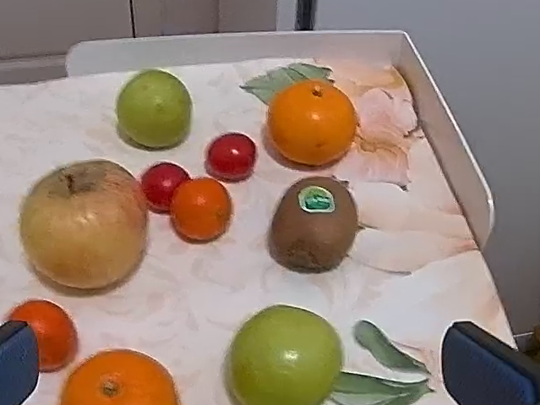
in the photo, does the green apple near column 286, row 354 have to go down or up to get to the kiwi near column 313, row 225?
Up
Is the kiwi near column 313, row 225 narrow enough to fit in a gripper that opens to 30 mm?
No
